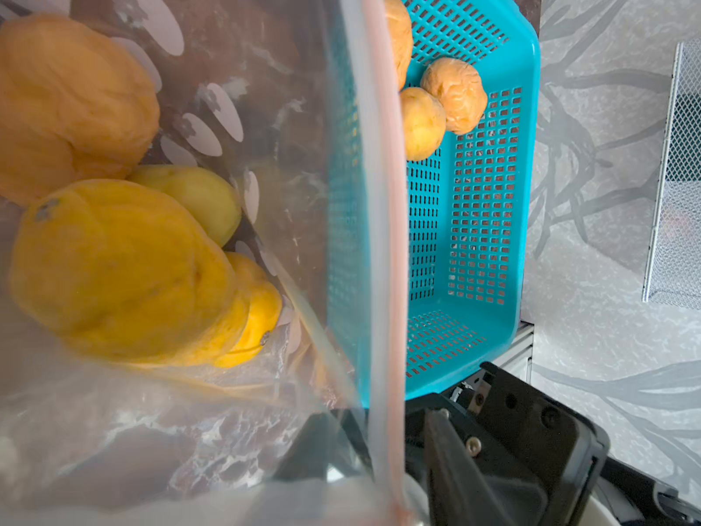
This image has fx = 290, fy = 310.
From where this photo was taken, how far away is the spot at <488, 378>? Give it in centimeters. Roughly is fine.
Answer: I'd say 15cm.
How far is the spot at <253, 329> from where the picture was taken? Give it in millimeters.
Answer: Close to 204mm.
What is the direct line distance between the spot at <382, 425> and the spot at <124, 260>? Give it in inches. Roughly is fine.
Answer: approx 5in
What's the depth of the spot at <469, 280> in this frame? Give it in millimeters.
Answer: Looks like 395mm.
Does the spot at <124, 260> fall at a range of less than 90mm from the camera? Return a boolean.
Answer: false
